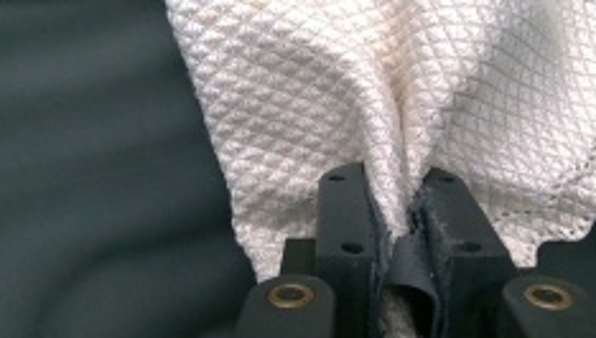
In this photo, of the spot at pixel x=525, y=34 and the spot at pixel x=329, y=265, the more distant one is the spot at pixel x=525, y=34.
From where the picture was taken, the white cloth seen at x=411, y=41 is about 100 millimetres away.
The spot at pixel x=503, y=113 sits 112 millimetres from the camera.
From the viewpoint of this photo, the spot at pixel x=393, y=19 is 104 millimetres away.
